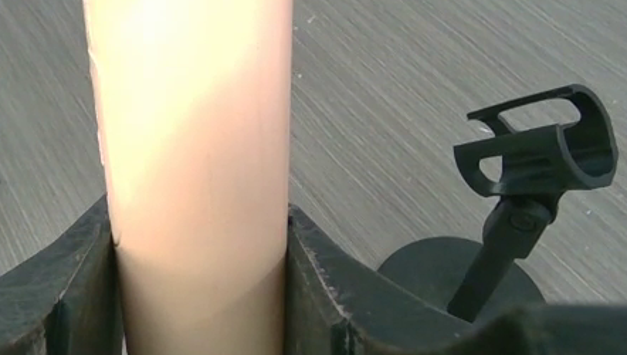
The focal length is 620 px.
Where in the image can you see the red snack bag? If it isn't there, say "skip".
skip
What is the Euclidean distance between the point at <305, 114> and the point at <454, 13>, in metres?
Straight line: 0.171 m.
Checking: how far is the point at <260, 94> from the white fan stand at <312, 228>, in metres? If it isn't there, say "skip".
skip
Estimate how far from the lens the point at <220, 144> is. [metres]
Looks like 0.093 m.
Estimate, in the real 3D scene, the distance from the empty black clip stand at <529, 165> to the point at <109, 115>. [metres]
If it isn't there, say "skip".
Best guess: 0.180 m.
